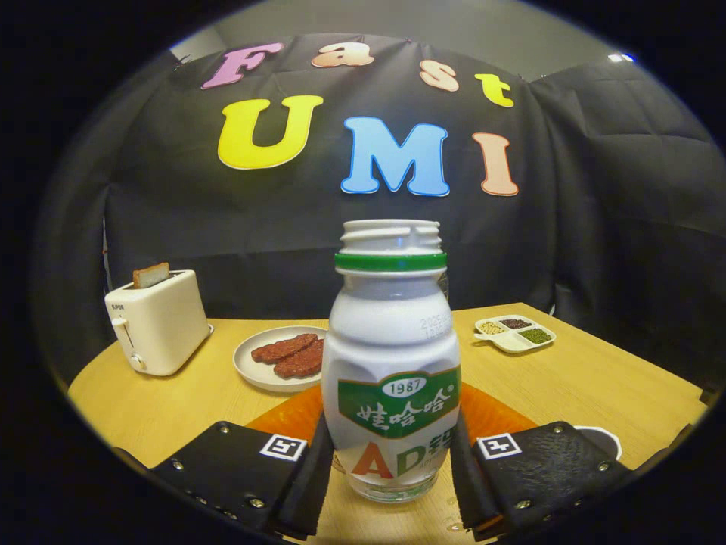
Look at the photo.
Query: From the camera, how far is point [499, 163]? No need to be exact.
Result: Around 69 centimeters.
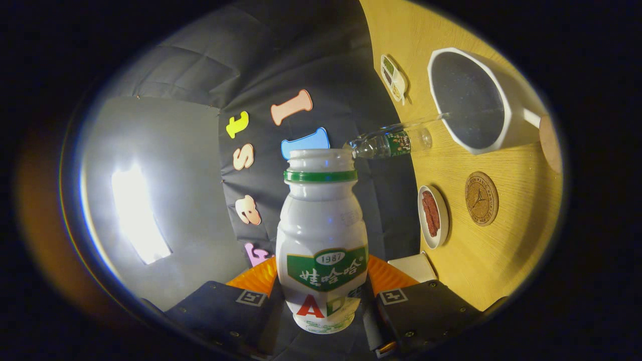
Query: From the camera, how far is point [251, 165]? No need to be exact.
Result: Around 97 centimeters.
